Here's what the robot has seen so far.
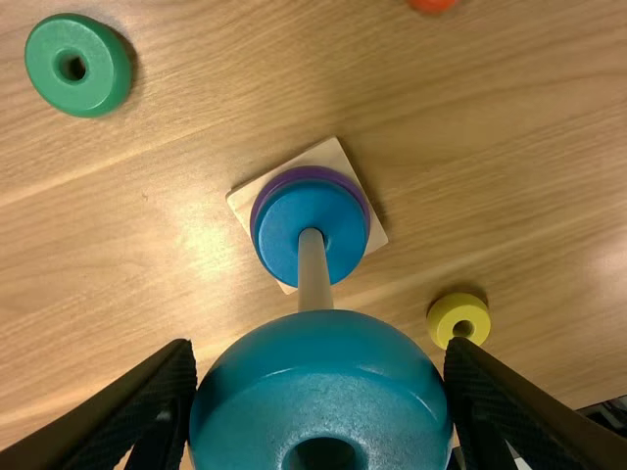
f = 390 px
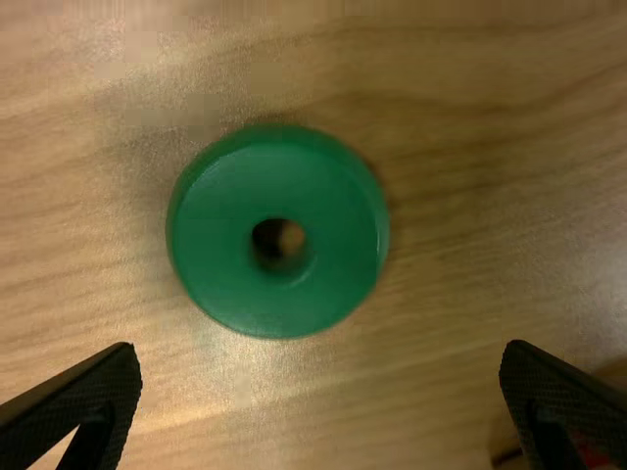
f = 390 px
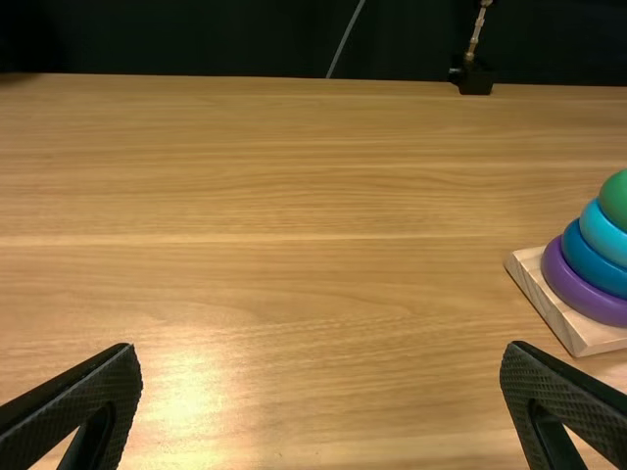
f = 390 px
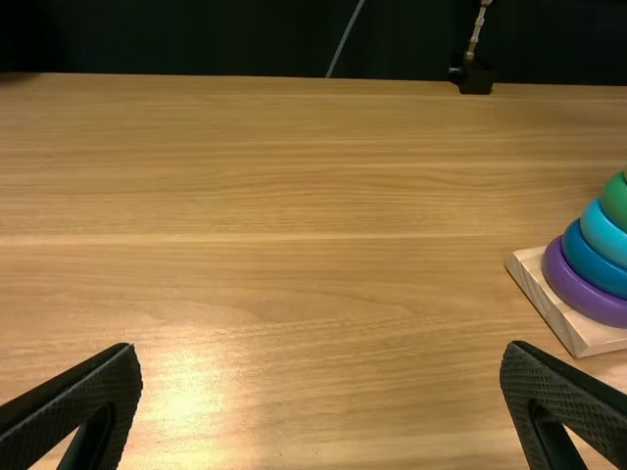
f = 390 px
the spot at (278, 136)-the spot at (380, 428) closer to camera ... The spot at (380, 428)
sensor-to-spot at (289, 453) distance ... 7.6 inches
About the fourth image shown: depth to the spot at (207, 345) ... 9.3 inches
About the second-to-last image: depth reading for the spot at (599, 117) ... 20.7 inches
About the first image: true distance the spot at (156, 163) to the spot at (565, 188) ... 11.8 inches
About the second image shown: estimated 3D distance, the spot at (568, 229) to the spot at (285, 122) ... 3.6 inches
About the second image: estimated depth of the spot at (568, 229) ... 4.6 inches
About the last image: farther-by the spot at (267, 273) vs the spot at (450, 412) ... 2.8 inches
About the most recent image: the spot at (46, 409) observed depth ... 2.4 inches
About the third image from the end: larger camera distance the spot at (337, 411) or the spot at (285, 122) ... The spot at (337, 411)
